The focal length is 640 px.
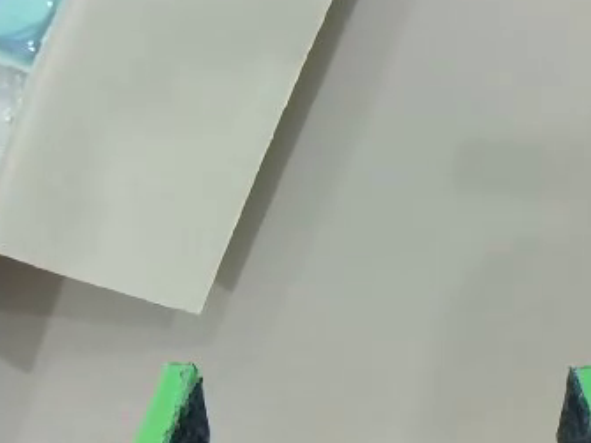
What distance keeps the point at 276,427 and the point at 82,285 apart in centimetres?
14.9

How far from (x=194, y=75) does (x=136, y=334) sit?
16.7 centimetres

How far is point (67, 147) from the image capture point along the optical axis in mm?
300

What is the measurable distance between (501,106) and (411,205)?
0.08 m

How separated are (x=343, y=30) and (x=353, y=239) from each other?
12.4 cm

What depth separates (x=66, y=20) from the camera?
28.8cm

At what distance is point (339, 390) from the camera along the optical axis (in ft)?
1.22

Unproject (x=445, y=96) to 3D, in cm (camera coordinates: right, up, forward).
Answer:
(8.7, 7.4, 36.3)

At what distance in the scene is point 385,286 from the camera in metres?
0.37

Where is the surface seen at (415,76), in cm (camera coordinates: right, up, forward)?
(6.9, 8.5, 36.5)

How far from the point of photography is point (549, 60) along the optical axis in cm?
35.5

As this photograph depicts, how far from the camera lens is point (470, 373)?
363mm

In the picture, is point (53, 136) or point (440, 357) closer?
point (53, 136)

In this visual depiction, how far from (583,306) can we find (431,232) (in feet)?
0.34

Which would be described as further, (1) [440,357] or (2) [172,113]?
(1) [440,357]

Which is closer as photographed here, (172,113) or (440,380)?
(172,113)

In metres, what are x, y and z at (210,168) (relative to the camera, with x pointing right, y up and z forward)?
(-0.044, 0.027, 0.330)

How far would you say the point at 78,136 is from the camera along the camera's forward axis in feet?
0.98

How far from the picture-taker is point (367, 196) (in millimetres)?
369

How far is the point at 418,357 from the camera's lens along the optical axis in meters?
0.37

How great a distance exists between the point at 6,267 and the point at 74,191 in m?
0.13
